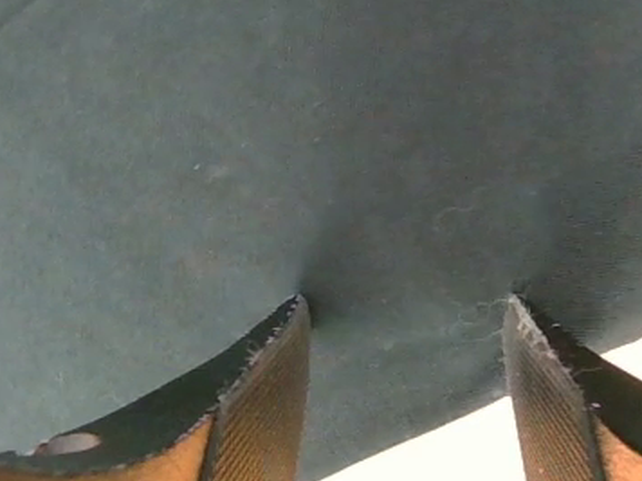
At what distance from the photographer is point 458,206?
137 millimetres

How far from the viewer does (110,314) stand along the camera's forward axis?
0.551 feet

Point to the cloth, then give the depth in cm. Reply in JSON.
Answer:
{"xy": [386, 29], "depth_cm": 12.4}

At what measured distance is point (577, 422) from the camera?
0.08 meters

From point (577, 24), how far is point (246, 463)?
0.09 m

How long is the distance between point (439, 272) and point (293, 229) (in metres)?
0.03

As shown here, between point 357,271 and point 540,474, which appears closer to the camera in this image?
point 540,474

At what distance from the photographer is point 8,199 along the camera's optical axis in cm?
15.8

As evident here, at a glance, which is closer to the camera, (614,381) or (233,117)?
(614,381)

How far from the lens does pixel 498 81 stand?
0.12 metres

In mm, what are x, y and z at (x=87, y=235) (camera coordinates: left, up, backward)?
(50, 1, -159)

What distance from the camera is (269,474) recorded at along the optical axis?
10.9 centimetres

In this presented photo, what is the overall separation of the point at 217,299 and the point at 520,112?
3.06 inches

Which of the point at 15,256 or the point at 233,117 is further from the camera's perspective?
the point at 15,256

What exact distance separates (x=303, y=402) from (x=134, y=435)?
5.9cm

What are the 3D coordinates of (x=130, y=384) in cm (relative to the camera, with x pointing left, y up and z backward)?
(4.5, -3.5, -17.7)

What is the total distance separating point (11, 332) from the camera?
0.18 metres

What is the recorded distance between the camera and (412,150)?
134 millimetres
